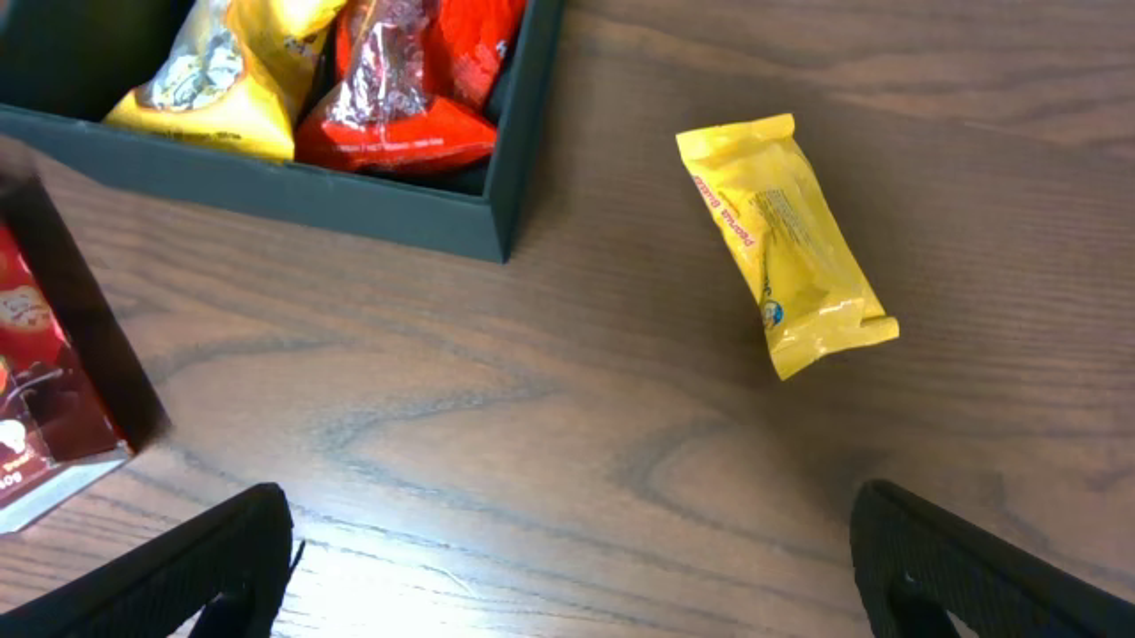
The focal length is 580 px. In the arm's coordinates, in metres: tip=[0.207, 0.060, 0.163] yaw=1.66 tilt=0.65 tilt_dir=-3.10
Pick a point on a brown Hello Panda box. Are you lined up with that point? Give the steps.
Brown Hello Panda box: pixel (64, 445)
Where the gripper would land if it went straight down: (549, 474)
Error right in the picture ≈ -0.195 m
Error up in the picture ≈ 0.011 m
Picture right, in the arm's axes = (cos(yaw), sin(yaw)) = (cos(1.66), sin(1.66)) = (-0.089, 0.996)
Picture up, in the arm's axes = (-sin(yaw), cos(yaw)) = (-0.996, -0.089)
Move = error right × picture right + error up × picture up = -0.195 × (-0.089, 0.996) + 0.011 × (-0.996, -0.089) = (0.006, -0.195) m
Goal = tip + move = (0.207, 0.060) + (0.006, -0.195) = (0.213, -0.135) m
Distance to move = √(0.006² + (-0.195)²) = 0.195 m
Lined up (within 0.02 m)? 0.195 ≥ 0.02, so no
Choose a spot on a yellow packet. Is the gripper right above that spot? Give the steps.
Yellow packet: pixel (751, 169)
Where the gripper would land if it went straight down: (549, 474)
Error right in the picture ≈ 0.094 m
Error up in the picture ≈ 0.141 m
Picture right, in the arm's axes = (cos(yaw), sin(yaw)) = (cos(1.66), sin(1.66)) = (-0.089, 0.996)
Picture up, in the arm's axes = (-sin(yaw), cos(yaw)) = (-0.996, -0.089)
Move = error right × picture right + error up × picture up = 0.094 × (-0.089, 0.996) + 0.141 × (-0.996, -0.089) = (-0.149, 0.081) m
Goal = tip + move = (0.207, 0.060) + (-0.149, 0.081) = (0.058, 0.141) m
Distance to move = √((-0.149)² + 0.081²) = 0.170 m
Lined up (within 0.02 m)? 0.170 ≥ 0.02, so no
